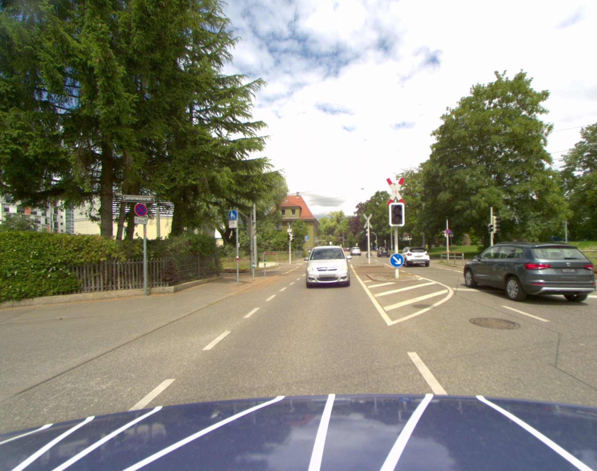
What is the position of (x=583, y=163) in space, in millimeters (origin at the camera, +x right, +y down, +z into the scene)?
(52881, -13350, 48192)

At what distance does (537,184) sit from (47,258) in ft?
102

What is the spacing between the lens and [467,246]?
170 ft

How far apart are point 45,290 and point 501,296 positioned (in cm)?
1364

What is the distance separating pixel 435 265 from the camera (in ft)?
71.7

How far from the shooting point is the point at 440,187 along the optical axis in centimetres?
3058

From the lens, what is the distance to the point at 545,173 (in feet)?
75.0

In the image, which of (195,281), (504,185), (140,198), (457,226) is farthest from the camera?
(457,226)

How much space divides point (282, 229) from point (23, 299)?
144 ft

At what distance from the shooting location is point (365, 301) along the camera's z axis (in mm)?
8262

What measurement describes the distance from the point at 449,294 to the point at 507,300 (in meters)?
1.66

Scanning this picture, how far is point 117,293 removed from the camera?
9.83 m

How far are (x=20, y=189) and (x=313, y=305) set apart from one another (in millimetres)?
9956

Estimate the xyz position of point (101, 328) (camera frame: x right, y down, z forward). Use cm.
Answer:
(-419, 205, 674)

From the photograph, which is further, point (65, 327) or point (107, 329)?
point (65, 327)

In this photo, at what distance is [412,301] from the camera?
26.0 feet

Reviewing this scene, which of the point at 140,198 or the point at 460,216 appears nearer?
the point at 140,198

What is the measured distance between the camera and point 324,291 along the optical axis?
1042 cm

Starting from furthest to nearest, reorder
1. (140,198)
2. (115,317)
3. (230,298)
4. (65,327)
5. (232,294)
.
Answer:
(140,198)
(232,294)
(230,298)
(115,317)
(65,327)

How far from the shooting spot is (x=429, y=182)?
31.0 meters

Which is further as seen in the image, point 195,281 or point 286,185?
point 286,185

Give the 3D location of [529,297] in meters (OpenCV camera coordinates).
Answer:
(5.69, 1.53, 6.39)

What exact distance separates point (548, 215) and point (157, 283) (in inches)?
1196
